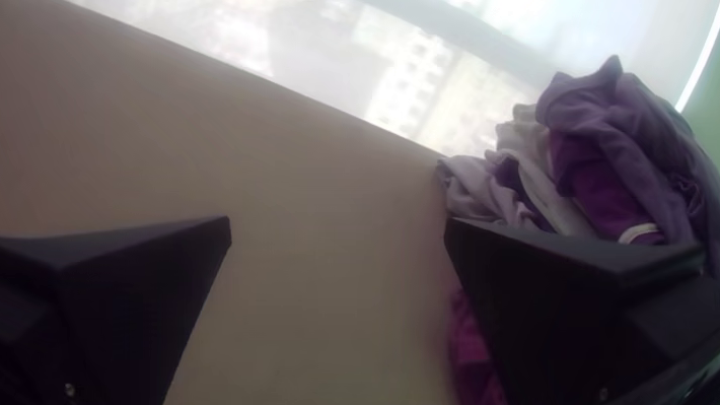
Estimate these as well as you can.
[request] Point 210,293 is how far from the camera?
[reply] 7.7 inches
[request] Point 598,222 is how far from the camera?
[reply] 8.5 inches
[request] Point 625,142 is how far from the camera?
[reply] 8.1 inches
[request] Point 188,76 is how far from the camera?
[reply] 14.1 inches
